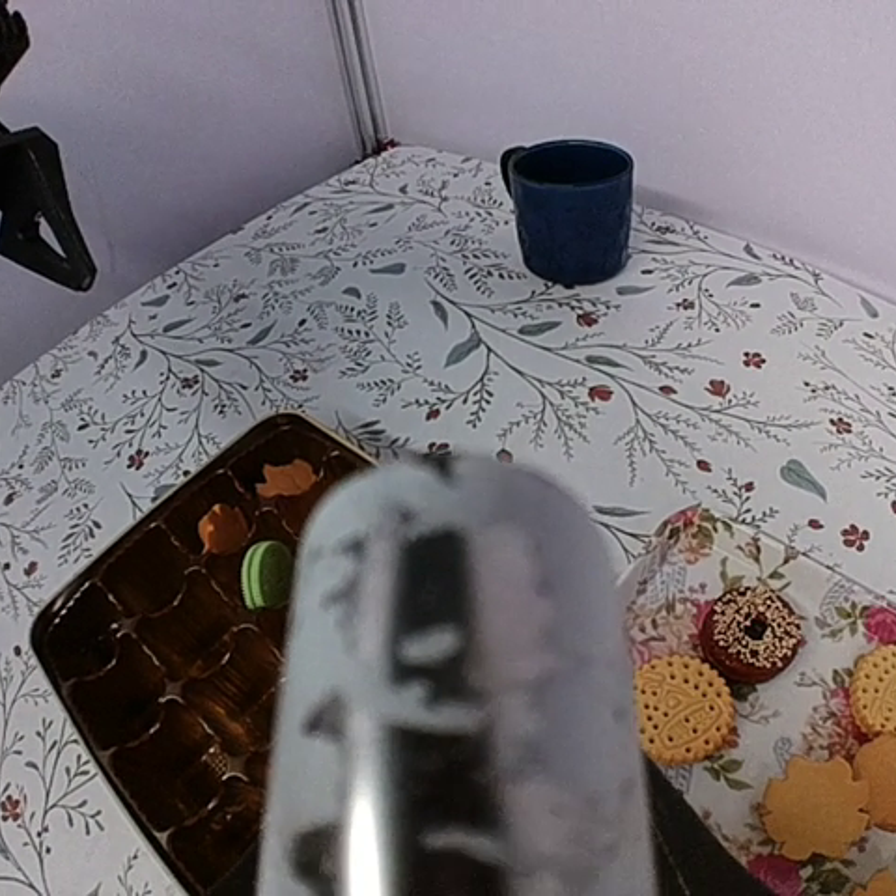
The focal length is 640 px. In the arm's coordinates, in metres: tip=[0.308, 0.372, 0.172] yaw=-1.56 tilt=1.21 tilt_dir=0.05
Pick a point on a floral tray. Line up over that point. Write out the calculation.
Floral tray: at (702, 555)
Spot straight below the gripper: (529, 866)
Error right in the image ≈ 0.093 m
Error up in the image ≈ 0.135 m
Image right, in the arm's axes = (cos(yaw), sin(yaw)) = (cos(-1.56), sin(-1.56)) = (0.011, -1.000)
Image up, in the arm's axes = (-sin(yaw), cos(yaw)) = (1.000, 0.011)
Move = error right · image right + error up · image up = 0.093 · (0.011, -1.000) + 0.135 · (1.000, 0.011) = (0.136, -0.092) m
Target = tip + move = (0.308, 0.372) + (0.136, -0.092) = (0.444, 0.280) m
Length of the move = √(0.136² + (-0.092)²) = 0.164 m
Lined up before the move (within 0.02 m)? 0.164 ≥ 0.02, so no
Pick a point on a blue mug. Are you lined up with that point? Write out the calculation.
Blue mug: at (570, 187)
Spot straight below the gripper: (529, 866)
Error right in the image ≈ 0.062 m
Error up in the image ≈ 0.363 m
Image right, in the arm's axes = (cos(yaw), sin(yaw)) = (cos(-1.56), sin(-1.56)) = (0.011, -1.000)
Image up, in the arm's axes = (-sin(yaw), cos(yaw)) = (1.000, 0.011)
Move = error right · image right + error up · image up = 0.062 · (0.011, -1.000) + 0.363 · (1.000, 0.011) = (0.364, -0.058) m
Target = tip + move = (0.308, 0.372) + (0.364, -0.058) = (0.672, 0.314) m
Length of the move = √(0.364² + (-0.058)²) = 0.369 m
Lined up (within 0.02 m)? 0.369 ≥ 0.02, so no
